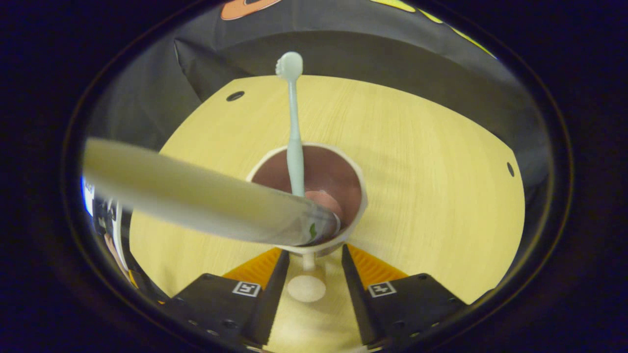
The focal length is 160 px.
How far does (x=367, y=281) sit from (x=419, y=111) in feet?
1.178

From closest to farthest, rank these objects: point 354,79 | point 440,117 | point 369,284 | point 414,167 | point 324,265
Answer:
1. point 369,284
2. point 324,265
3. point 414,167
4. point 440,117
5. point 354,79

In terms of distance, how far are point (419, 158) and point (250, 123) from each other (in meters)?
0.295

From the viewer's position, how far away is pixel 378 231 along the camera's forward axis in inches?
6.51

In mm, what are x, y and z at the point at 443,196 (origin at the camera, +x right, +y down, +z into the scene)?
(193, 26, 177)

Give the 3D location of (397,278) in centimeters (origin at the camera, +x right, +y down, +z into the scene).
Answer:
(5.1, 6.8, 6.9)

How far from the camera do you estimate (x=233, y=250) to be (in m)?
0.162

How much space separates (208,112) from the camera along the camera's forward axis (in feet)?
0.949

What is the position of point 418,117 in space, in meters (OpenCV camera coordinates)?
(0.209, -0.146, 0.244)

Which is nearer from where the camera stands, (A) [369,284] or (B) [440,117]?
(A) [369,284]

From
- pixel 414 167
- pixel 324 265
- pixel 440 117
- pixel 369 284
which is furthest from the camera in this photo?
pixel 440 117

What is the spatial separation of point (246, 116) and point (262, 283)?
0.995 feet

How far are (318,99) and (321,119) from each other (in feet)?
0.235

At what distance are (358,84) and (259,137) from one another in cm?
27.6

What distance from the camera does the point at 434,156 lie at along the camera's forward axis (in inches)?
8.12

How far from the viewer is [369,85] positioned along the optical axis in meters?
0.296

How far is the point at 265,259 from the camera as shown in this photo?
4.12 inches

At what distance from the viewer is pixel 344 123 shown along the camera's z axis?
238 millimetres

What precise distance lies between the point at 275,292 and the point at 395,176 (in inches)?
7.84

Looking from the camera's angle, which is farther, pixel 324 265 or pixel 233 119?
pixel 233 119

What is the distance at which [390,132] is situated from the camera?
227 millimetres

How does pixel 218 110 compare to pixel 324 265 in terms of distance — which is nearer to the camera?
pixel 324 265

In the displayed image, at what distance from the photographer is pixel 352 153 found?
0.212 meters
